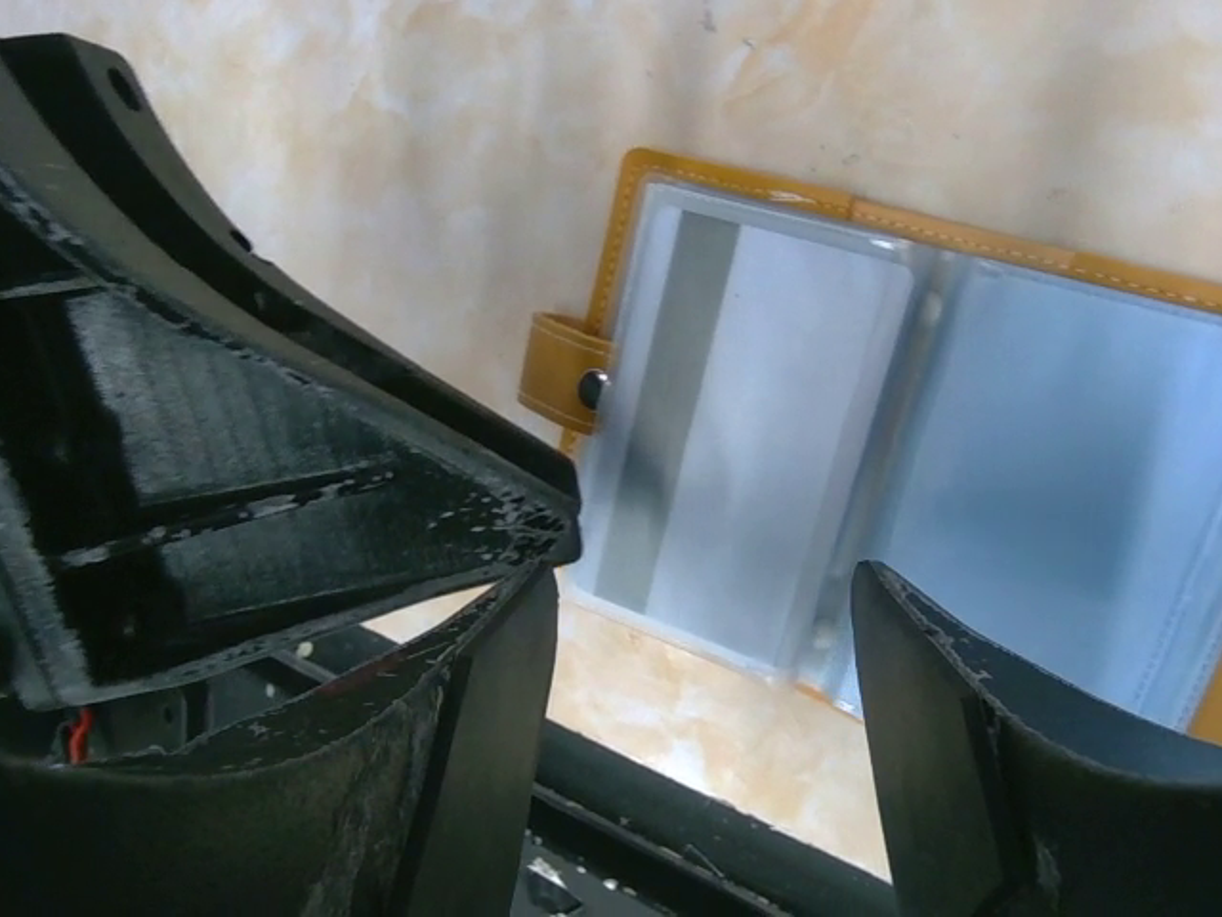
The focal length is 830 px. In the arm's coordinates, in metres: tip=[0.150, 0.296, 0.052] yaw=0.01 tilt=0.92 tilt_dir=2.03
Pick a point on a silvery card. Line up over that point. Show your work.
Silvery card: at (737, 421)
Going straight down, the gripper lands at: (768, 556)
Offset right in the image: about -0.006 m
Offset up in the image: about 0.028 m
Image right, in the arm's axes = (cos(yaw), sin(yaw)) = (cos(0.01), sin(0.01)) = (1.000, 0.010)
Image up, in the arm's axes = (-sin(yaw), cos(yaw)) = (-0.010, 1.000)
Move = offset right * image right + offset up * image up = -0.006 * (1.000, 0.010) + 0.028 * (-0.010, 1.000) = (-0.006, 0.028) m
New position = tip + move = (0.150, 0.296) + (-0.006, 0.028) = (0.144, 0.324) m
Length of the move = sqrt((-0.006)^2 + 0.028^2) = 0.029 m
Lined up already (within 0.02 m)? 0.029 >= 0.02, so no
